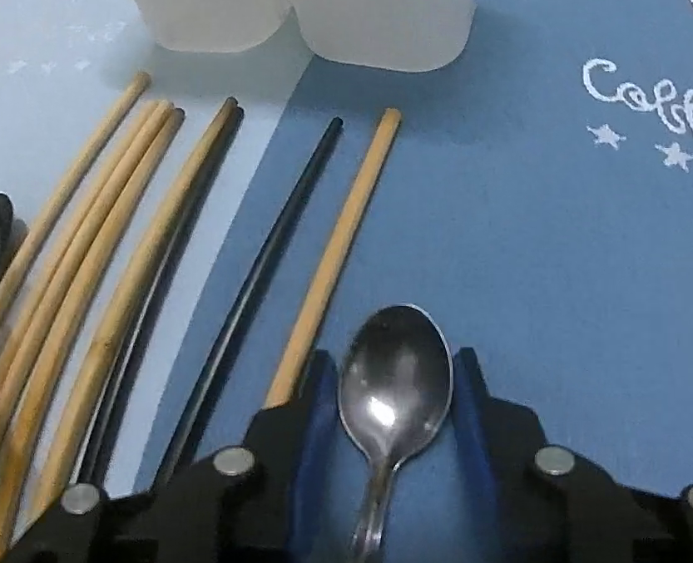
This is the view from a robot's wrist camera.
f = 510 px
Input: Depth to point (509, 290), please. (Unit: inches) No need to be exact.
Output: Around 5 inches
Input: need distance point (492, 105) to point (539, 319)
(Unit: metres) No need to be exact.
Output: Around 0.08 metres
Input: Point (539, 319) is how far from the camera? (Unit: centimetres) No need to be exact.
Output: Around 13 centimetres
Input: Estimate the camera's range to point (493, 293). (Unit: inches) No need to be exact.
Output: Around 5 inches
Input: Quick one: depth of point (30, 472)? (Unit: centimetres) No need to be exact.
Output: Around 13 centimetres
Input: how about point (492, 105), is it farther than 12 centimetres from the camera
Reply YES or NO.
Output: YES
